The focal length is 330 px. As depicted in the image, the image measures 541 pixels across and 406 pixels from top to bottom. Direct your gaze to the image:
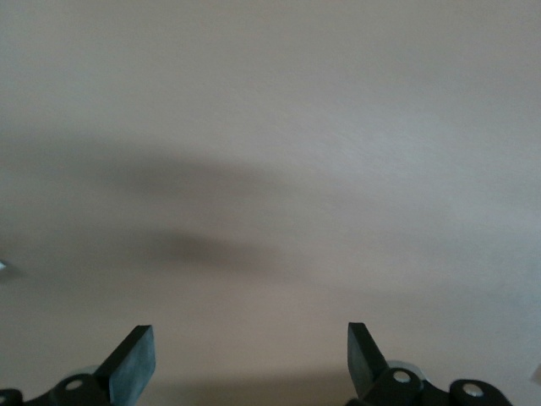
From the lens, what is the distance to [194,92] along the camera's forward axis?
283 millimetres

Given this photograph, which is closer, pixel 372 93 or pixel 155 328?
pixel 372 93

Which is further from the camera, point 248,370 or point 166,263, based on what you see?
point 248,370

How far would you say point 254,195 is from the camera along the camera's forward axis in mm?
300

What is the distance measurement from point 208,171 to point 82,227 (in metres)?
0.126

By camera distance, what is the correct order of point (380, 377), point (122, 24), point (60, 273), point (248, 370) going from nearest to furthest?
point (380, 377)
point (122, 24)
point (60, 273)
point (248, 370)

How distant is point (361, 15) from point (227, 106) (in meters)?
0.140

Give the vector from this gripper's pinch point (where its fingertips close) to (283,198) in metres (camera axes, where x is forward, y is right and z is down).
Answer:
(0.138, 0.020, -0.070)

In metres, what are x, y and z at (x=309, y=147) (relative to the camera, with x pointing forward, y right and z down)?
(0.297, 0.033, -0.053)

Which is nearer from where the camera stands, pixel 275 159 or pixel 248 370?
pixel 275 159

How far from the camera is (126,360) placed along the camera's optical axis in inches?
4.82

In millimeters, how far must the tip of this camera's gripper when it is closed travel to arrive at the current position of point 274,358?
187

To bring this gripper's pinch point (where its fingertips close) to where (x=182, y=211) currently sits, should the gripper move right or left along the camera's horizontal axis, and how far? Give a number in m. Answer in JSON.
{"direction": "left", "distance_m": 0.073}

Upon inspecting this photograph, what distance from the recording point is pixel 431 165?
30.7cm

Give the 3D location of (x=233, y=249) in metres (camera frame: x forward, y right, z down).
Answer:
(0.308, -0.037, 0.040)

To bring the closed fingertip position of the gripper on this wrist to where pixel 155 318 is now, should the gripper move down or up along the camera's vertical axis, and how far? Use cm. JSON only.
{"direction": "down", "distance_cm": 4.5}

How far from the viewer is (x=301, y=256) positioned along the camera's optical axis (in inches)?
12.32

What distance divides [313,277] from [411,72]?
0.209m

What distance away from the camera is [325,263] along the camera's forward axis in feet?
1.035

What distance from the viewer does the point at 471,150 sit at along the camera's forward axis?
307 millimetres

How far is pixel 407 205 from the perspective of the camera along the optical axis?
12.27 inches

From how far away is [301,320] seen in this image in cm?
32.4

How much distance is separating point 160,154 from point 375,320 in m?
0.262

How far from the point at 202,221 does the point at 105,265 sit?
0.100 metres

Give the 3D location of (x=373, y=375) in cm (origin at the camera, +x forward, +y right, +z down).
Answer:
(11.3, 3.5, 5.8)

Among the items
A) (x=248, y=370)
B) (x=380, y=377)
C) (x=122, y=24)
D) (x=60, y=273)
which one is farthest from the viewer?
(x=248, y=370)

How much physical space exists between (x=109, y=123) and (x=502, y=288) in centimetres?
41.1
